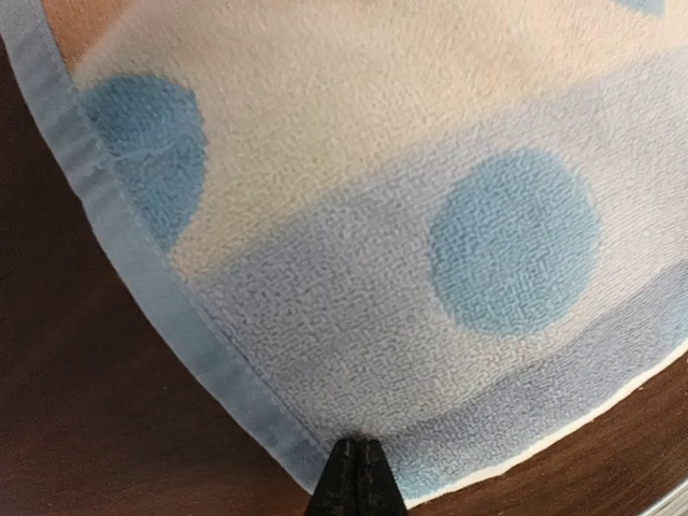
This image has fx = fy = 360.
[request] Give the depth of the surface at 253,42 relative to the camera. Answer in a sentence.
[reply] From where the picture was taken, the surface at 253,42 is about 2.4 inches away.
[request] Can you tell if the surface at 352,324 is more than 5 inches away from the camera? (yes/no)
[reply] No
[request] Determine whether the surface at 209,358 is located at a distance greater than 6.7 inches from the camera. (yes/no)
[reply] No
